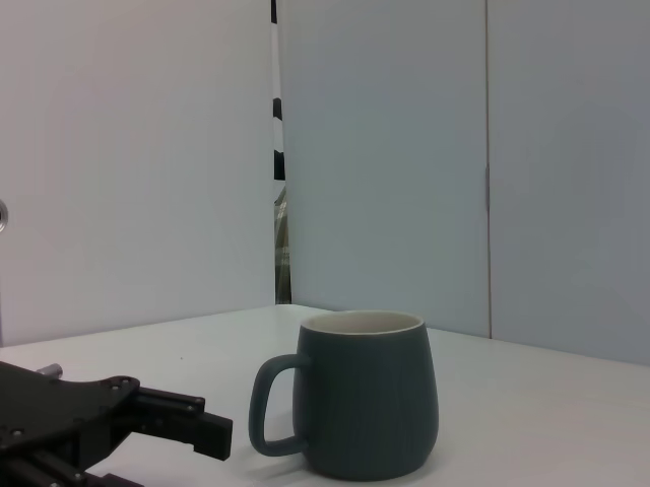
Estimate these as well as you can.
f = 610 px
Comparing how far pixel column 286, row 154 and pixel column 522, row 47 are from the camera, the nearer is pixel column 522, row 47.
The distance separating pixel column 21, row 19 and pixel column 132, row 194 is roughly 249 millimetres.
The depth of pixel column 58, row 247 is 795 millimetres.
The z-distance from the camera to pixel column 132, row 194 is 854 millimetres.
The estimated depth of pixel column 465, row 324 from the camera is 761 millimetres.
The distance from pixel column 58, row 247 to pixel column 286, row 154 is 379 millimetres.
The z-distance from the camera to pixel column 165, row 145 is 882 millimetres.
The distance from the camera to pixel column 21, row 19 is 747 millimetres.
